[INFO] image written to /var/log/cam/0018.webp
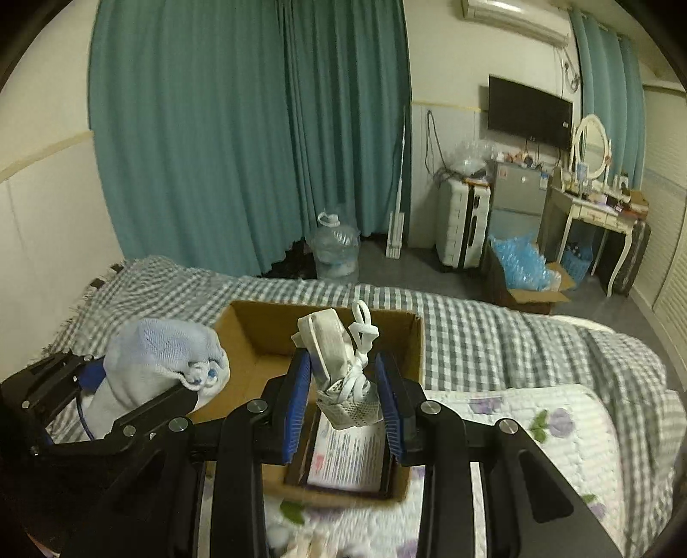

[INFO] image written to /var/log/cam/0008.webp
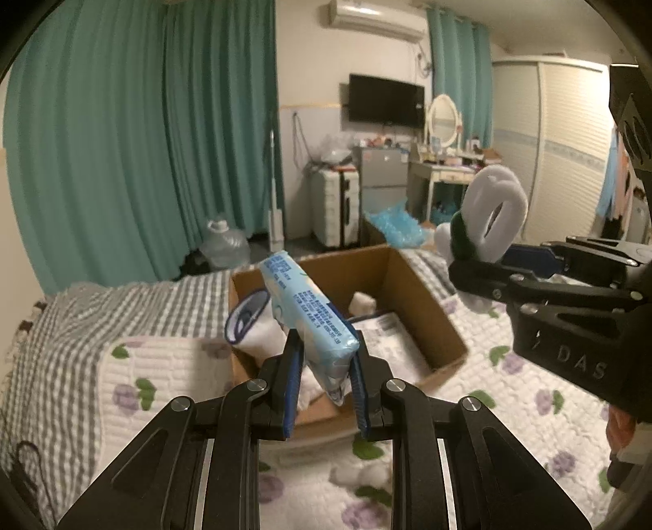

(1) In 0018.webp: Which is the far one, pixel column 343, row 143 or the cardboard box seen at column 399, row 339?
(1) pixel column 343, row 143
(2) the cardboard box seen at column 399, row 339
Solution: (1) pixel column 343, row 143
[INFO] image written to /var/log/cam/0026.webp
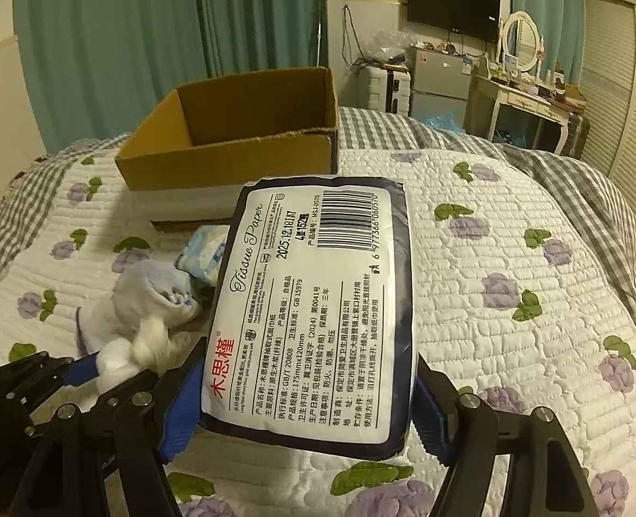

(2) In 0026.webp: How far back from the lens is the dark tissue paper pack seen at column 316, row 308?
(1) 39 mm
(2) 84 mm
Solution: (2) 84 mm
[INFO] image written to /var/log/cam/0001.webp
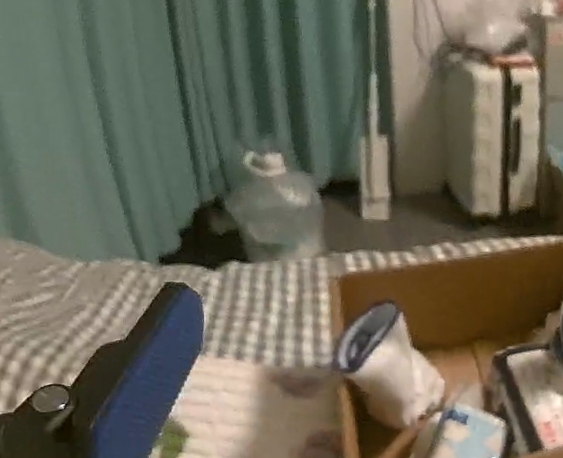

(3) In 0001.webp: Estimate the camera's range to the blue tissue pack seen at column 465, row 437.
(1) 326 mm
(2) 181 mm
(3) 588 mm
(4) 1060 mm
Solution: (1) 326 mm
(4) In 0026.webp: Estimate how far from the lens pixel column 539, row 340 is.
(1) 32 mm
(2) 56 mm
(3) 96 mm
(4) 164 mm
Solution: (4) 164 mm
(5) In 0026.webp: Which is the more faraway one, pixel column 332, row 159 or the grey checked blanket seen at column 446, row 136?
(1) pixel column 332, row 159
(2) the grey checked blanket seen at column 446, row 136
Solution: (2) the grey checked blanket seen at column 446, row 136
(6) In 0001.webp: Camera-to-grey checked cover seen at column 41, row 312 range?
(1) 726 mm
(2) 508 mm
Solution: (2) 508 mm
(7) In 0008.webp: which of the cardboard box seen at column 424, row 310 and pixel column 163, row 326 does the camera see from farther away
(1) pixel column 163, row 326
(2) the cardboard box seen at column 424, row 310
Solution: (1) pixel column 163, row 326
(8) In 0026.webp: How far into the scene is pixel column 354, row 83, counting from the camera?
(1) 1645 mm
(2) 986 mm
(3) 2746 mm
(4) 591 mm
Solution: (1) 1645 mm
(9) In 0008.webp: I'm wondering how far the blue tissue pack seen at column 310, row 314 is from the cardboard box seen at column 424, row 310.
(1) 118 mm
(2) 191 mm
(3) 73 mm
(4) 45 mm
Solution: (2) 191 mm
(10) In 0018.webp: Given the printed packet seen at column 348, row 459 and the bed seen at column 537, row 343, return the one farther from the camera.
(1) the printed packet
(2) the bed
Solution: (2) the bed
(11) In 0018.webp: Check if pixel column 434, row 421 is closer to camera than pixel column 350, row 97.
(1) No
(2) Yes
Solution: (2) Yes
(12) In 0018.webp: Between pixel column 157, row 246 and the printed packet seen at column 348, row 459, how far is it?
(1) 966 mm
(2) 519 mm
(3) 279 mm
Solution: (1) 966 mm
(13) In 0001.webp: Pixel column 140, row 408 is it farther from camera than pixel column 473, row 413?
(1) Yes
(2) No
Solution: (2) No
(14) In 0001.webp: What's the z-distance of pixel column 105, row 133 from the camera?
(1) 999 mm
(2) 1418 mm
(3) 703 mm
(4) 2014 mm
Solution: (2) 1418 mm
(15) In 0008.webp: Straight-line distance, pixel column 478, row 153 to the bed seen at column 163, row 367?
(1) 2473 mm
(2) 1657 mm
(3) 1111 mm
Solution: (1) 2473 mm
